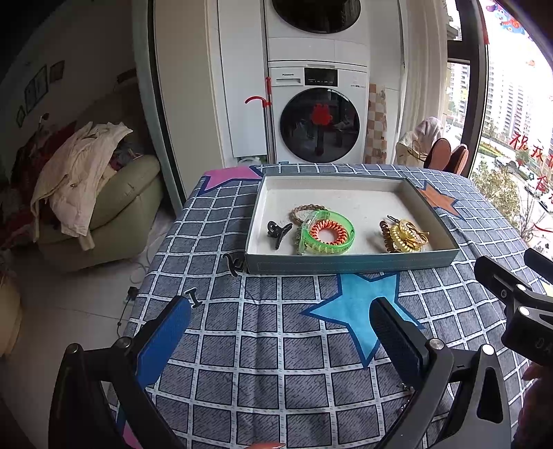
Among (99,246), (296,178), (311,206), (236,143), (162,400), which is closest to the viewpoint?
(162,400)

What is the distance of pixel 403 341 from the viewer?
0.227 feet

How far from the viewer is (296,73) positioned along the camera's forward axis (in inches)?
36.83

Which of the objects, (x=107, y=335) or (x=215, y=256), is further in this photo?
(x=107, y=335)

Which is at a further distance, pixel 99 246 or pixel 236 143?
pixel 236 143

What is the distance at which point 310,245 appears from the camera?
0.274 m

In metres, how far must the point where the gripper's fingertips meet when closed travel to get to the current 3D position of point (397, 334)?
0.076

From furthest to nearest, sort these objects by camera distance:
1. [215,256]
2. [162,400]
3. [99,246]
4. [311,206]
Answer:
[99,246]
[311,206]
[215,256]
[162,400]

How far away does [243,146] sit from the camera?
1.261 metres

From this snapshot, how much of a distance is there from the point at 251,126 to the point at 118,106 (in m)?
0.858

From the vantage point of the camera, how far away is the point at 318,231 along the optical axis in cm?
29.9

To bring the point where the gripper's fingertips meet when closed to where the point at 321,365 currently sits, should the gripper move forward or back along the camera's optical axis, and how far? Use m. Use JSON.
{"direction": "forward", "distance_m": 0.039}

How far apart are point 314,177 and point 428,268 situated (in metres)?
0.256

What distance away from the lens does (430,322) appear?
183 millimetres

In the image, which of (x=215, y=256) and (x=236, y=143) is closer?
(x=215, y=256)

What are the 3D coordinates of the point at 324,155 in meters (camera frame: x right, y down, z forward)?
(0.294, -0.514, 1.277)

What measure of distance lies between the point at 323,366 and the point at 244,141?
131.0 cm

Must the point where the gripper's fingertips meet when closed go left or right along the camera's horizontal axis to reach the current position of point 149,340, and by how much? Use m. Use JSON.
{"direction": "left", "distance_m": 0.052}

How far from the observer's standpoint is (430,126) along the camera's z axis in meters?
0.759

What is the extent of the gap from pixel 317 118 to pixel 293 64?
0.364 meters

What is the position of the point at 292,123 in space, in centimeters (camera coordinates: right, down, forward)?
(8.4, -66.8, 114.1)

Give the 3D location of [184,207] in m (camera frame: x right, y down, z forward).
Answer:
(-0.183, -0.055, 0.384)

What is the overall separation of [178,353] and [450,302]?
0.325 metres

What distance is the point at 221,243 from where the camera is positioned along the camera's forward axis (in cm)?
30.3

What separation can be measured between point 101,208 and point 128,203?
14.7cm

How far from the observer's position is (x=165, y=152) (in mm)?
941

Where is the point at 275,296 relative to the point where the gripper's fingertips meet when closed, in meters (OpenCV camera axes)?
(-0.003, 0.033, 0.100)
